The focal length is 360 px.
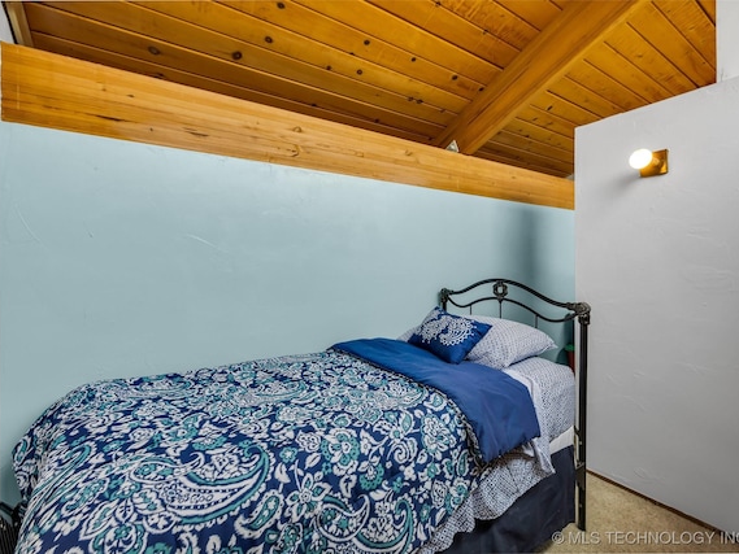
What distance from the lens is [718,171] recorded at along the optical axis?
1.62 meters

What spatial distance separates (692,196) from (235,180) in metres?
2.23

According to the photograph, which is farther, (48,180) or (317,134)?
(317,134)

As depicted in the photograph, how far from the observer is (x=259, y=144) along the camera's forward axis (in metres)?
1.90

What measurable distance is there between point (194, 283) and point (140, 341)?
333mm

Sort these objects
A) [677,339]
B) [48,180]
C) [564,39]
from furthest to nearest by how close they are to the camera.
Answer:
[564,39] → [677,339] → [48,180]

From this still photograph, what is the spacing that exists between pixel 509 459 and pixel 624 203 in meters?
1.51

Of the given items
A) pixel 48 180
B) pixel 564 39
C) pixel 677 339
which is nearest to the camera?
pixel 48 180

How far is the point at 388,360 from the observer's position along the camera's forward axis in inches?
68.3

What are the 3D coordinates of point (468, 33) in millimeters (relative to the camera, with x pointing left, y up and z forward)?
(-591, 1462, 2157)

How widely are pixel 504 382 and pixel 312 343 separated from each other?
1064mm

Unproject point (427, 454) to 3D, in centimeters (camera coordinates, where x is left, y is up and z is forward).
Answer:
(-18, -56, 114)

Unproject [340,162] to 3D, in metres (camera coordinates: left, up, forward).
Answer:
(0.17, 0.68, 2.16)

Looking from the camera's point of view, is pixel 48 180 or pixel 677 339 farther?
pixel 677 339

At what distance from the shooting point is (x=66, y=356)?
1.48m

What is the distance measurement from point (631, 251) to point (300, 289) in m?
1.81

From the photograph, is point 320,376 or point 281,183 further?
point 281,183

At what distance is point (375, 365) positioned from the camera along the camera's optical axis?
68.4 inches

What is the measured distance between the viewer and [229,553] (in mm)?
770

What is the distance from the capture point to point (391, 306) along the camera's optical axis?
2.36 metres

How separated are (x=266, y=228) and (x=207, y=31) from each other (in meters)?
1.01

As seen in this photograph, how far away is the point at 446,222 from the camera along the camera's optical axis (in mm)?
2587

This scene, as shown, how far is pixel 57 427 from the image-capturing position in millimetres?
1138
